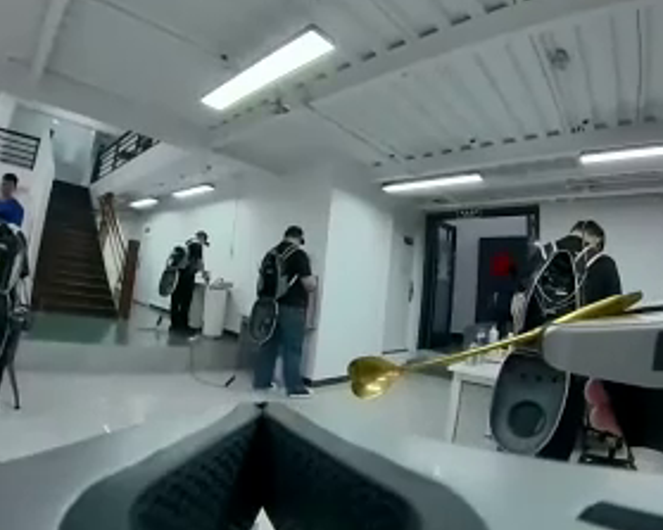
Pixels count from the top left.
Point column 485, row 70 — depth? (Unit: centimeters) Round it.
254 centimeters

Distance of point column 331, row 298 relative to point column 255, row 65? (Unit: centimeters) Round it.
289 centimeters

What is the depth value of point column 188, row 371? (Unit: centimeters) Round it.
389 centimeters

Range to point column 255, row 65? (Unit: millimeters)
1947 millimeters

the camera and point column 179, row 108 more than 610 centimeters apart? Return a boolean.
false

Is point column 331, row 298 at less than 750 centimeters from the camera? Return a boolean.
true

